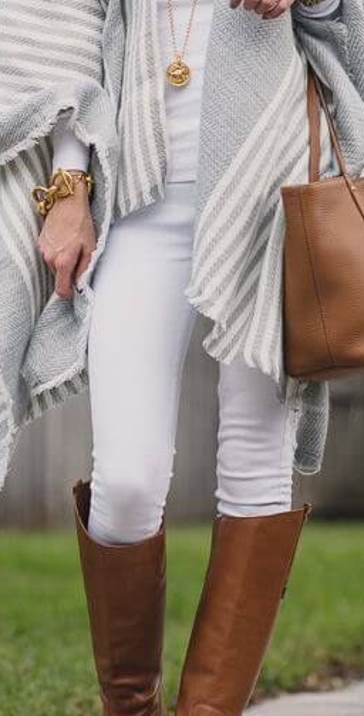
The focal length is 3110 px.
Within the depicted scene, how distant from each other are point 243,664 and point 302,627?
4.65 metres

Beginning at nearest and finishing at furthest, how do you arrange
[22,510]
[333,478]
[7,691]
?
[7,691] < [22,510] < [333,478]

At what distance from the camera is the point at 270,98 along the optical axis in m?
5.13

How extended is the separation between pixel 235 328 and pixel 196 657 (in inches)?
21.8

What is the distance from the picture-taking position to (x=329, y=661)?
8966 millimetres

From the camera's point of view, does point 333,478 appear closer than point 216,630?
No

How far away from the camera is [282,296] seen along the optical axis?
5115 mm

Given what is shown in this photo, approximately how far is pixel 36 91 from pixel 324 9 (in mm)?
515

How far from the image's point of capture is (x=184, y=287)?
203 inches

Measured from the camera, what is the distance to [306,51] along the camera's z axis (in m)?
5.33

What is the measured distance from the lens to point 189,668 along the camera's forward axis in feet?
16.9

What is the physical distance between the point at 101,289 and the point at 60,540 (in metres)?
9.95

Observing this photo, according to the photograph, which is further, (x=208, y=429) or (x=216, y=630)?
(x=208, y=429)

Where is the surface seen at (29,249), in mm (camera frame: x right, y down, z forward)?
(-265, -188, 5382)

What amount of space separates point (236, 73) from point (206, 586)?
865 millimetres

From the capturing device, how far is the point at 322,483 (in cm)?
2071

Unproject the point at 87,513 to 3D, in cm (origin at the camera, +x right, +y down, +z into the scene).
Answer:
(-16, 27, 533)

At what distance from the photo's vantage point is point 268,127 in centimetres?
513

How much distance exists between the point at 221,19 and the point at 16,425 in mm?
799

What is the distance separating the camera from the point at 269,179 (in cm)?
514

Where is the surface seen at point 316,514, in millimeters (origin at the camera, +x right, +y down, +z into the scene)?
(905, 1058, 20967)

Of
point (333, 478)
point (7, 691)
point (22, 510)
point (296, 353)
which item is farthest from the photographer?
point (333, 478)

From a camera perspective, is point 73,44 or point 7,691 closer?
point 73,44
